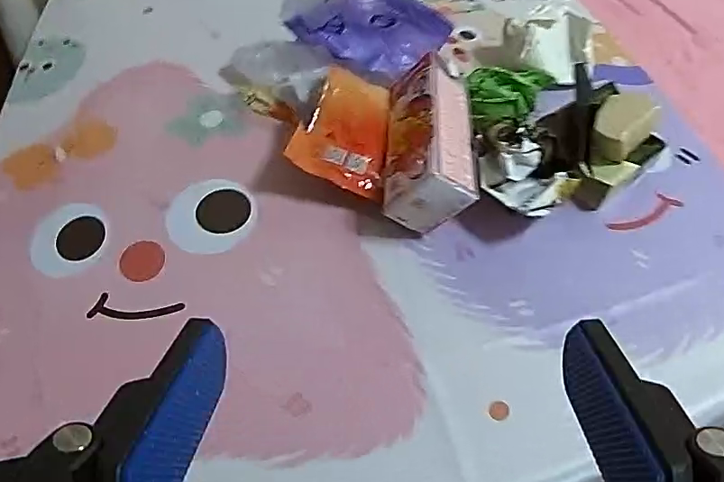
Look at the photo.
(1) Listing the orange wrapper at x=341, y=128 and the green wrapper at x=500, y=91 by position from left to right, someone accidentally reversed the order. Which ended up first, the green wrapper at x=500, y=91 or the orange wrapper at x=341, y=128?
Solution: the green wrapper
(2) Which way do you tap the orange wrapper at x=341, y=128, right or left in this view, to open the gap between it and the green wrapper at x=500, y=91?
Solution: left
